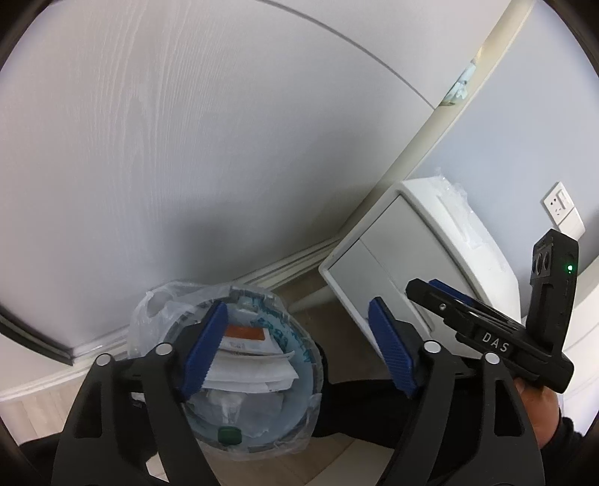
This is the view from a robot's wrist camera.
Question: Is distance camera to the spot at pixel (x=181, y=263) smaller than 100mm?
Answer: no

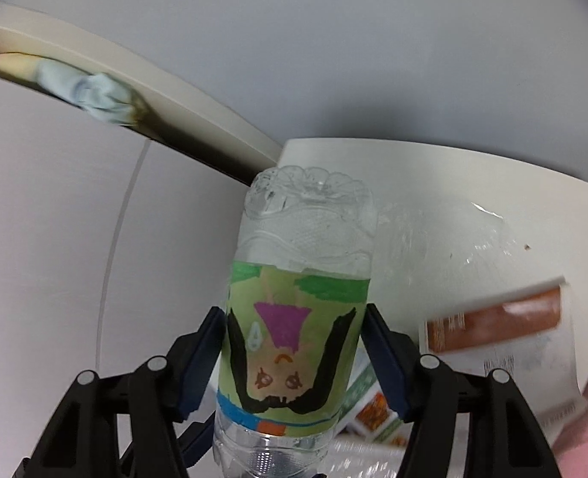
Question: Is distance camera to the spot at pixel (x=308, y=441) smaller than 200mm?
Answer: yes

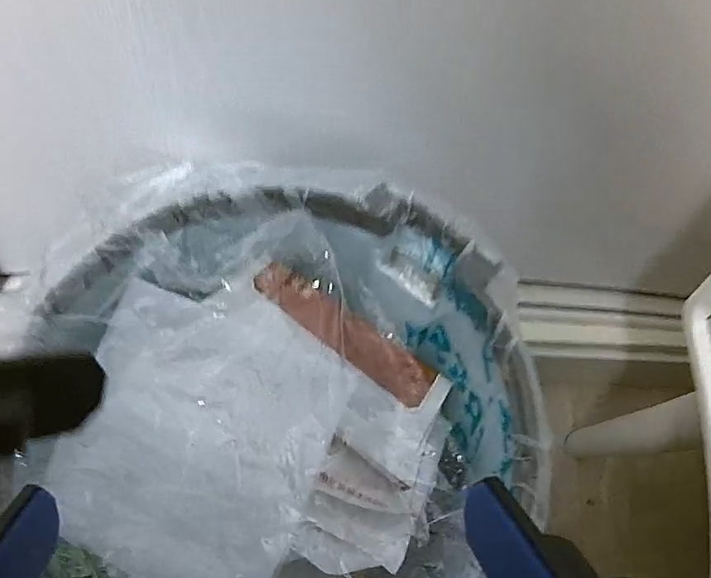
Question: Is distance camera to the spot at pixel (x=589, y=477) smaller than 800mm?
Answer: yes

